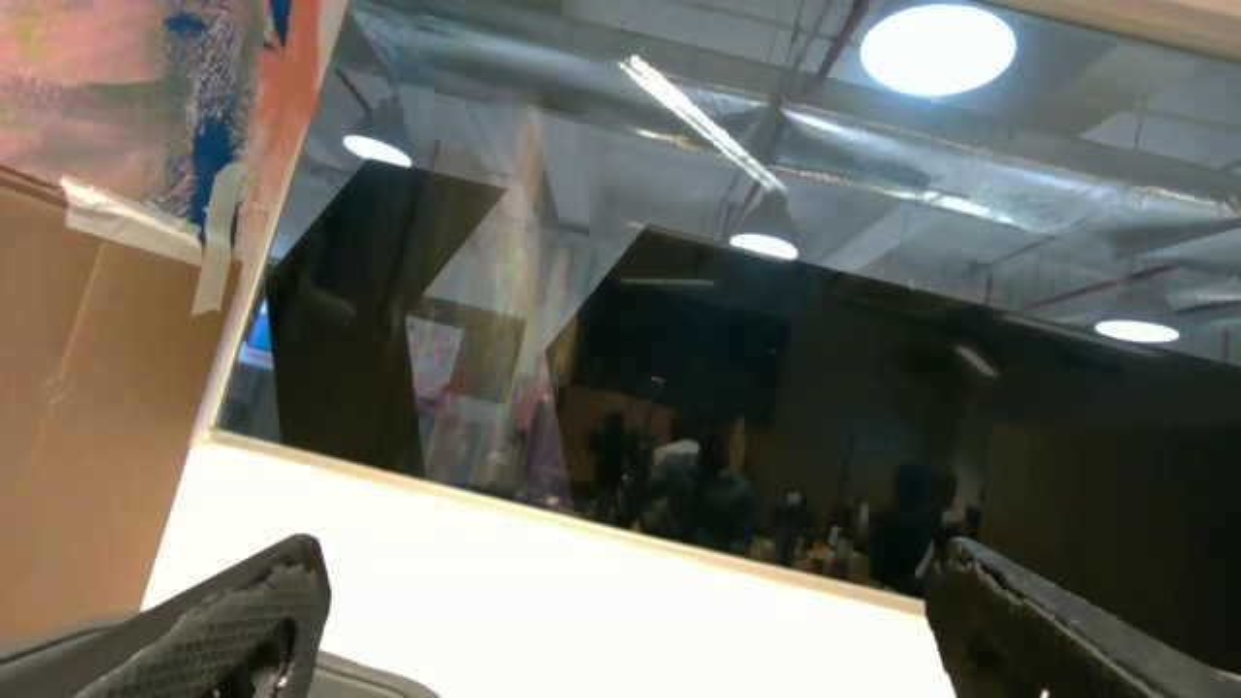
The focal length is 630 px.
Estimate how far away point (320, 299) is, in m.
0.889
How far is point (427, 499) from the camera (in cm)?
83.0
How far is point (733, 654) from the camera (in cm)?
80.9
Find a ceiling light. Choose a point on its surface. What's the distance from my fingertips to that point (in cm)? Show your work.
Where the fingertips would meet: at (619, 574), depth ≈ 9.5 cm
Ceiling light: at (941, 47), depth ≈ 92.5 cm
Ahead = object depth - fingertip depth = 92.5 - 9.5 = 83.0 cm
Right of the fingertips ≈ 47.0 cm
Down from the fingertips ≈ -48.5 cm
Total distance = √(ahead² + right² + down²) = √(83.0² + 47.0² + (-48.5)²) = 107.0 cm
